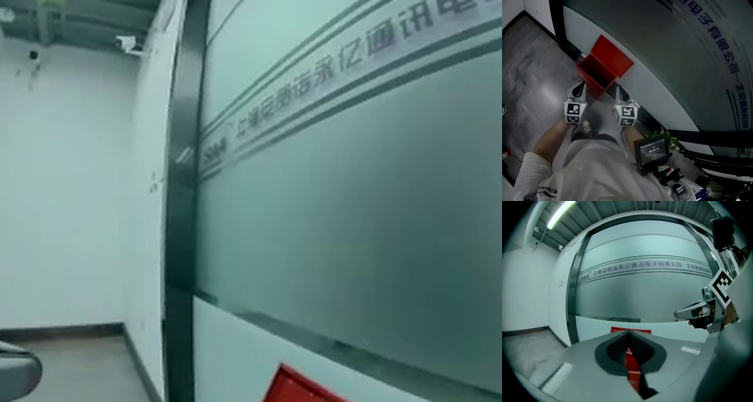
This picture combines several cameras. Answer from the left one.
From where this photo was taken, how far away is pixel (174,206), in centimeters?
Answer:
118.0 cm or so.
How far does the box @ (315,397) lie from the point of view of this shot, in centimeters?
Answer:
Approximately 44.9 cm.
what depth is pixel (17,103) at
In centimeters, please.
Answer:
Approximately 296.7 cm.
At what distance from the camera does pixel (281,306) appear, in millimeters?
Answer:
Estimated at 617 mm.
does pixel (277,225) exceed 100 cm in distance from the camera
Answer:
No.
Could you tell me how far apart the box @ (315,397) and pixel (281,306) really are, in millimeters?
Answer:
I'd say 219 mm.
